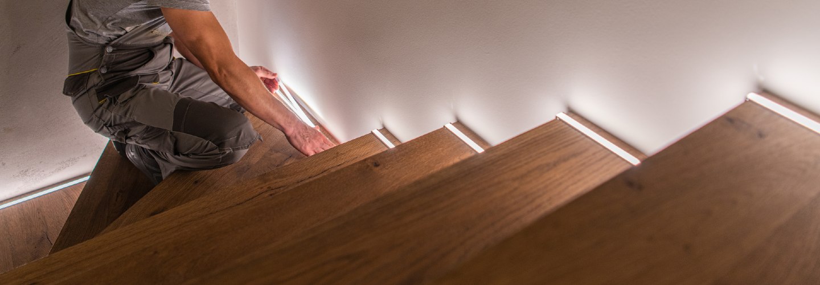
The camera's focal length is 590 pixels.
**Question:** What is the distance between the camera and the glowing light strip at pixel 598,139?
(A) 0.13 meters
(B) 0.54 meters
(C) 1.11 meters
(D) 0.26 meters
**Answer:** C

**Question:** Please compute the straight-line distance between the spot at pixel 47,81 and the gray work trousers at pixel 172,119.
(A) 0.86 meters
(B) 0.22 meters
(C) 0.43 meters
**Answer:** A

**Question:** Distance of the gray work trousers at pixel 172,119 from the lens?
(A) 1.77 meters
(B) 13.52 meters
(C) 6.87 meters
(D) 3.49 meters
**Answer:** A

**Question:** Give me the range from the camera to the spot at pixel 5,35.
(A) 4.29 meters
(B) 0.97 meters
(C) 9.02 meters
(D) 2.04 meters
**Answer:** D

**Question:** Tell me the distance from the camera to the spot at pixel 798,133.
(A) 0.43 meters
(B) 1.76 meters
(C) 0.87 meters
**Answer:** C

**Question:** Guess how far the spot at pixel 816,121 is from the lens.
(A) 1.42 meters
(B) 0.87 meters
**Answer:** B

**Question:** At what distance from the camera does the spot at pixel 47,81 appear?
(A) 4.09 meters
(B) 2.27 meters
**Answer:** B

